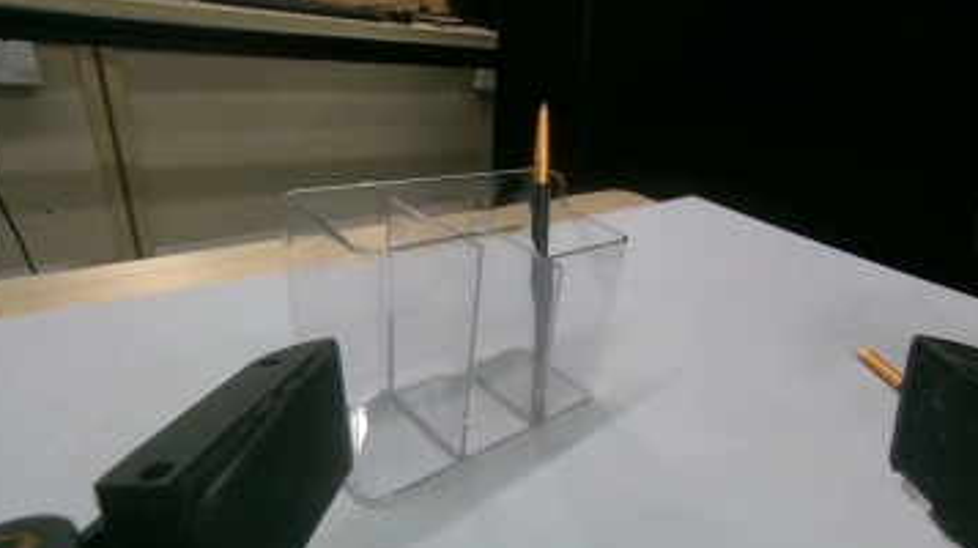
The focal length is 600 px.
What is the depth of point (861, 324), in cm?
42.6
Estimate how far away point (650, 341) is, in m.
0.36
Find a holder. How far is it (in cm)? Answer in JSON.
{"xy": [467, 319], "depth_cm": 20.5}
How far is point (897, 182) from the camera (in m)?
0.90
